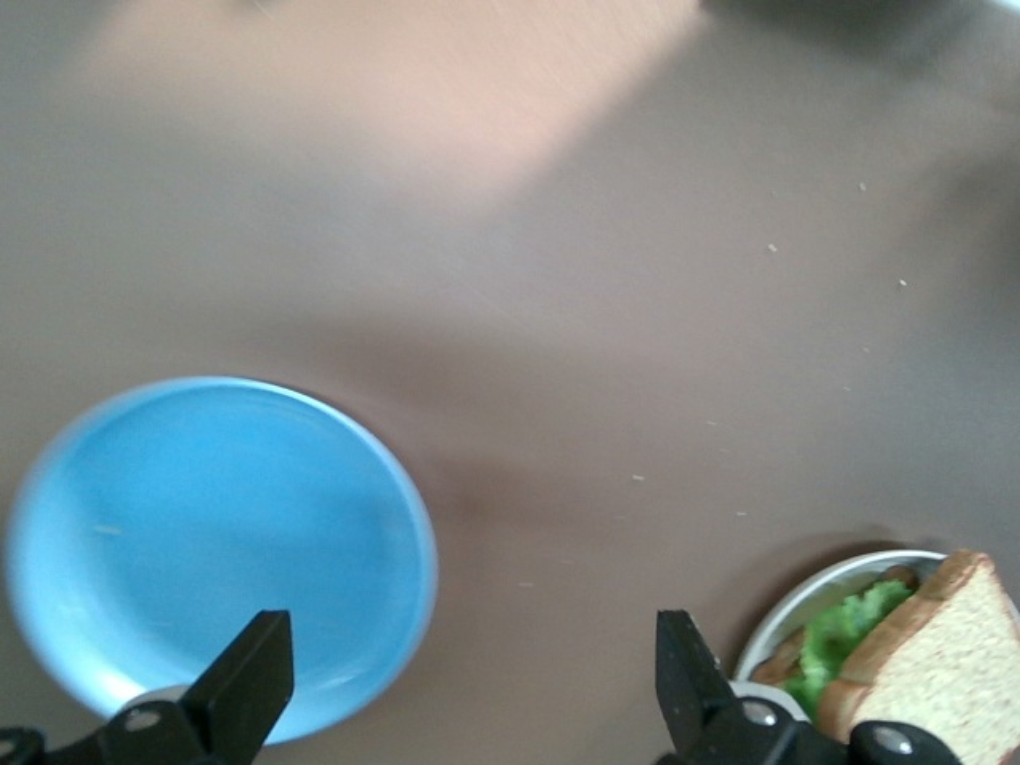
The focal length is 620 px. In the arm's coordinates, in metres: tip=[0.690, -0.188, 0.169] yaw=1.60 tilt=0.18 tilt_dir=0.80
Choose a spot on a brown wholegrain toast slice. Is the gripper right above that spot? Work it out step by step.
Brown wholegrain toast slice: at (936, 668)
Going straight down, the gripper lands at: (455, 435)
Error right in the picture ≈ 0.264 m
Error up in the picture ≈ -0.138 m
Picture right, in the arm's axes = (cos(yaw), sin(yaw)) = (cos(1.60), sin(1.60)) = (-0.029, 1.000)
Picture up, in the arm's axes = (-sin(yaw), cos(yaw)) = (-1.000, -0.029)
Move = error right × picture right + error up × picture up = 0.264 × (-0.029, 1.000) + (-0.138) × (-1.000, -0.029) = (0.130, 0.268) m
Goal = tip + move = (0.690, -0.188) + (0.130, 0.268) = (0.820, 0.080) m
Length of the move = √(0.130² + 0.268²) = 0.298 m
Lined up (within 0.02 m)? 0.298 ≥ 0.02, so no
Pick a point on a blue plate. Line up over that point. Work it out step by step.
Blue plate: at (203, 502)
Going straight down, the gripper lands at: (455, 435)
Error right in the picture ≈ -0.133 m
Error up in the picture ≈ -0.026 m
Picture right, in the arm's axes = (cos(yaw), sin(yaw)) = (cos(1.60), sin(1.60)) = (-0.029, 1.000)
Picture up, in the arm's axes = (-sin(yaw), cos(yaw)) = (-1.000, -0.029)
Move = error right × picture right + error up × picture up = -0.133 × (-0.029, 1.000) + (-0.026) × (-1.000, -0.029) = (0.030, -0.132) m
Goal = tip + move = (0.690, -0.188) + (0.030, -0.132) = (0.720, -0.320) m
Length of the move = √(0.030² + (-0.132)²) = 0.135 m
Lined up to begin with (within 0.02 m)? 0.135 ≥ 0.02, so no
